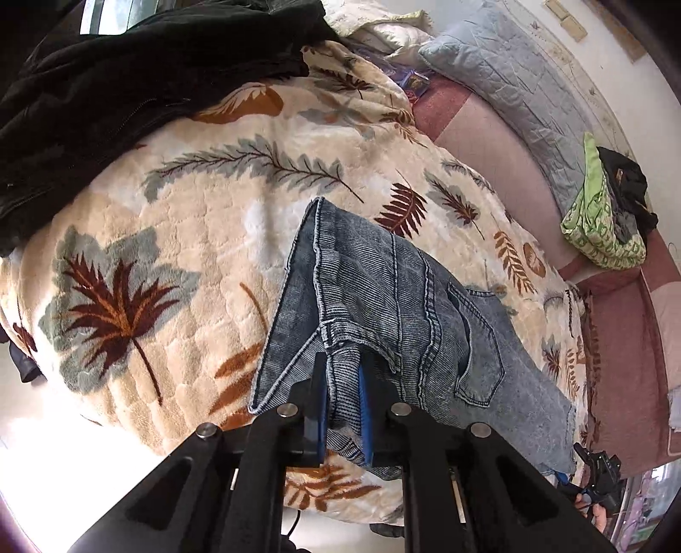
Seen from the camera, which is farther off, the surface at (213, 384) or the surface at (144, 152)? -> surface at (144, 152)
Between the surface at (343, 510) and the surface at (373, 154), what's closest to the camera? -> surface at (343, 510)
Kindly provide the distance between the surface at (343, 510) and the surface at (158, 435). (in centimetres) -> 15.4
How far is the surface at (158, 435) from where the picture was taken? (in centimetres) -> 12.3
the depth at the surface at (386, 254)? (in centimetres) -> 19.7
